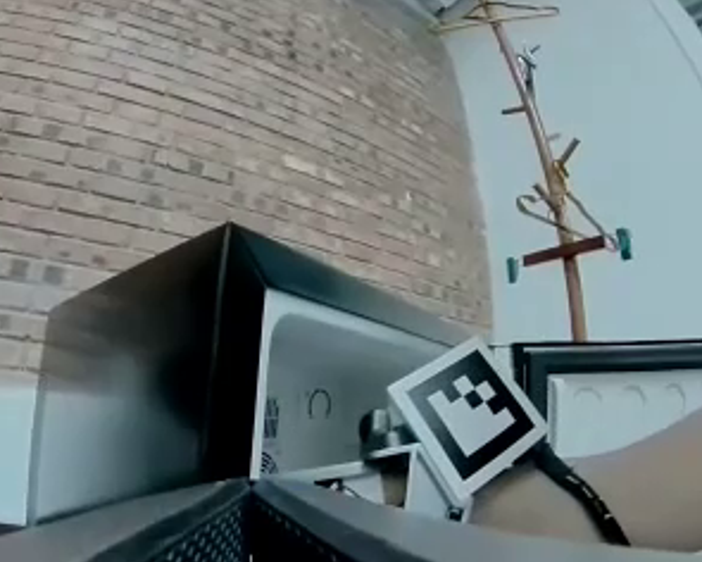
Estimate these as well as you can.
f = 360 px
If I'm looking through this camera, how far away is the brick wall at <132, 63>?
31 inches
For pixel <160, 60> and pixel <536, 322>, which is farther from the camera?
Pixel <536, 322>
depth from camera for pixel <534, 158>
62 inches
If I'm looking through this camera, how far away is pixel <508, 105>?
67 inches
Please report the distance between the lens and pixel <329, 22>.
54 inches
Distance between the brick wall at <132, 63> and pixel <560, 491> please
46 inches
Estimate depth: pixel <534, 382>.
15 inches
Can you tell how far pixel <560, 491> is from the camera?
7 inches
